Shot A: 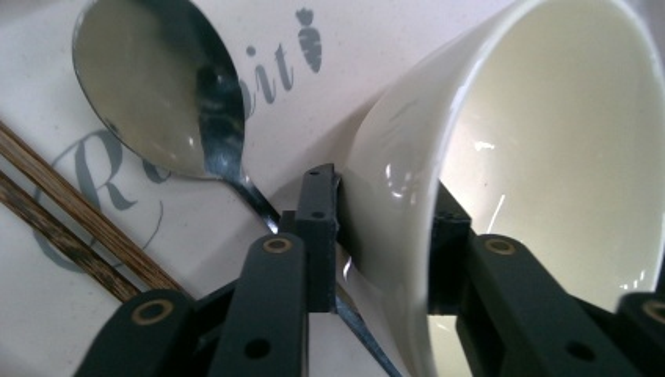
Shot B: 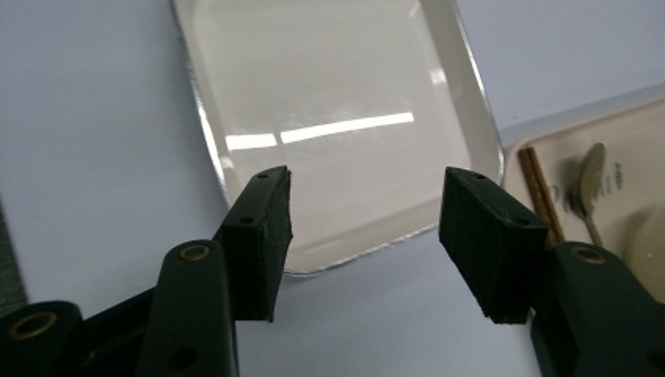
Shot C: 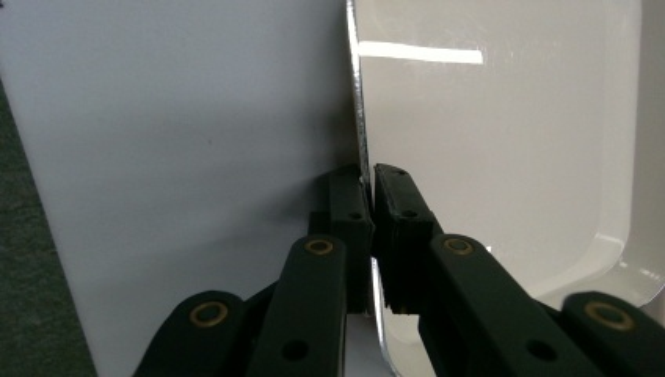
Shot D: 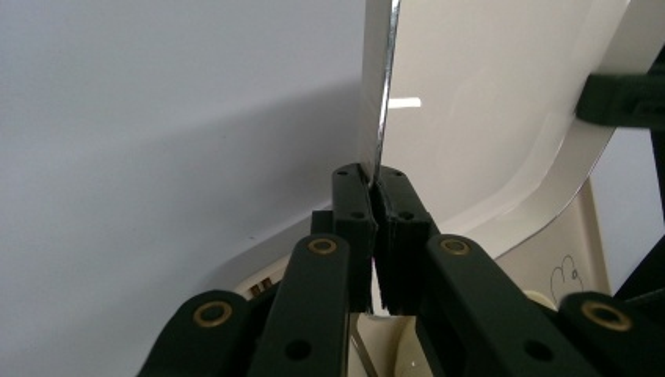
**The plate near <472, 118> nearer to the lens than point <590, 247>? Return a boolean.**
true

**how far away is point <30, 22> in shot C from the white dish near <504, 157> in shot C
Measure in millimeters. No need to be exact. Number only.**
146

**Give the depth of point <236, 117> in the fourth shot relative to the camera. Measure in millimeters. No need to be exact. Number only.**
177

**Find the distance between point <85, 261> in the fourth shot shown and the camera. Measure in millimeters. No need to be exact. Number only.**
144

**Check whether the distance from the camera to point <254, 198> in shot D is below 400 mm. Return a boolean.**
true

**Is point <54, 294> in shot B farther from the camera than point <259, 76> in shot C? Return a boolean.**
true

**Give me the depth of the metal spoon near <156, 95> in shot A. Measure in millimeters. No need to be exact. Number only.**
80

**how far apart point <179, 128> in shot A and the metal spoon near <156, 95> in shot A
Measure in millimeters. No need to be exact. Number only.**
10

